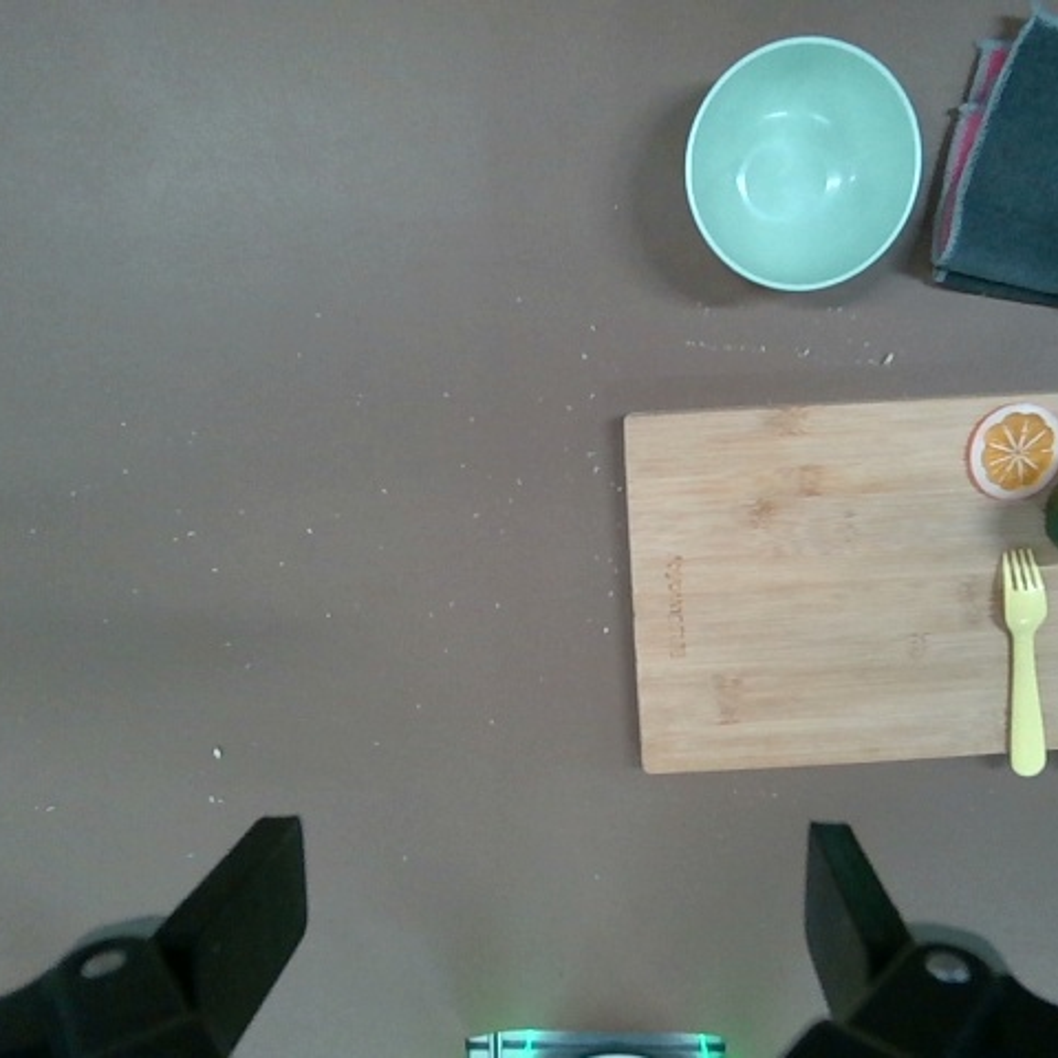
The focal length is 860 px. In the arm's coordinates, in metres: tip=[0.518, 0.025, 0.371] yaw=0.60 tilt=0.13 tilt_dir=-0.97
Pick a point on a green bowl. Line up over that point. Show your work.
Green bowl: pixel (803, 164)
Going straight down, the gripper lands at: (596, 483)
Error right in the image ~ 0.117 m
Error up in the image ~ 0.179 m
Image right, in the arm's axes = (cos(yaw), sin(yaw)) = (cos(0.60), sin(0.60)) = (0.825, 0.565)
Image up, in the arm's axes = (-sin(yaw), cos(yaw)) = (-0.565, 0.825)
Move = error right * image right + error up * image up = 0.117 * (0.825, 0.565) + 0.179 * (-0.565, 0.825) = (-0.005, 0.214) m
New position = tip + move = (0.518, 0.025) + (-0.005, 0.214) = (0.513, 0.239) m
Length of the move = sqrt((-0.005)**2 + 0.214**2) = 0.214 m
Lined up already (within 0.02 m)? 0.214 >= 0.02, so no
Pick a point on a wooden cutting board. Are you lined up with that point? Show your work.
Wooden cutting board: pixel (818, 545)
Going straight down, the gripper lands at: (596, 483)
Error right in the image ~ 0.135 m
Error up in the image ~ -0.038 m
Image right, in the arm's axes = (cos(yaw), sin(yaw)) = (cos(0.60), sin(0.60)) = (0.825, 0.565)
Image up, in the arm's axes = (-sin(yaw), cos(yaw)) = (-0.565, 0.825)
Move = error right * image right + error up * image up = 0.135 * (0.825, 0.565) + (-0.038) * (-0.565, 0.825) = (0.133, 0.045) m
New position = tip + move = (0.518, 0.025) + (0.133, 0.045) = (0.651, 0.070) m
Length of the move = sqrt(0.133**2 + 0.045**2) = 0.140 m
Lined up (within 0.02 m)? 0.140 >= 0.02, so no
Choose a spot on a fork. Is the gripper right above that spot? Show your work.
Fork: pixel (1023, 594)
Going straight down, the gripper lands at: (596, 483)
Error right in the image ~ 0.260 m
Error up in the image ~ -0.068 m
Image right, in the arm's axes = (cos(yaw), sin(yaw)) = (cos(0.60), sin(0.60)) = (0.825, 0.565)
Image up, in the arm's axes = (-sin(yaw), cos(yaw)) = (-0.565, 0.825)
Move = error right * image right + error up * image up = 0.260 * (0.825, 0.565) + (-0.068) * (-0.565, 0.825) = (0.253, 0.091) m
New position = tip + move = (0.518, 0.025) + (0.253, 0.091) = (0.771, 0.116) m
Length of the move = sqrt(0.253**2 + 0.091**2) = 0.269 m
Lined up (within 0.02 m)? 0.269 >= 0.02, so no
